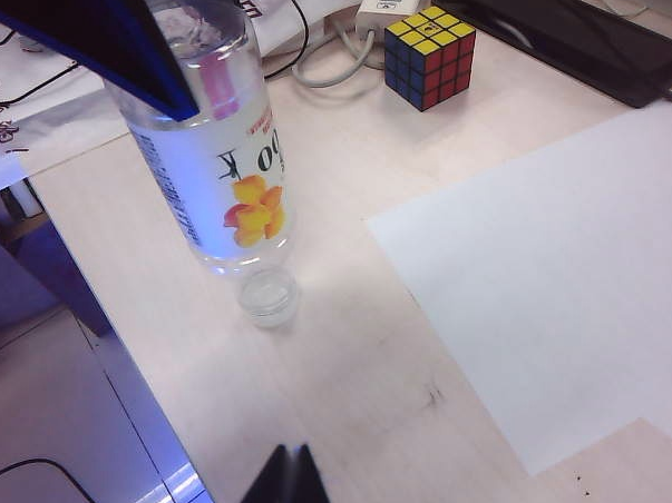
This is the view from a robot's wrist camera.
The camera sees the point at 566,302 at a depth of 34.0 cm.
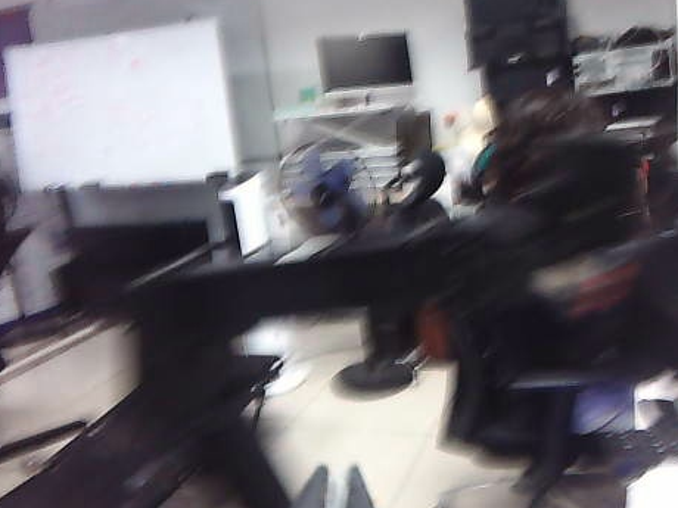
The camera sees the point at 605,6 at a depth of 337.1 cm.
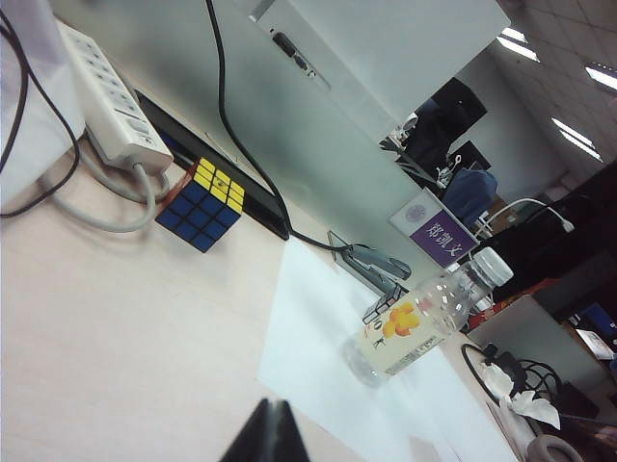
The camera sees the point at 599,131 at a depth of 520.8 cm.
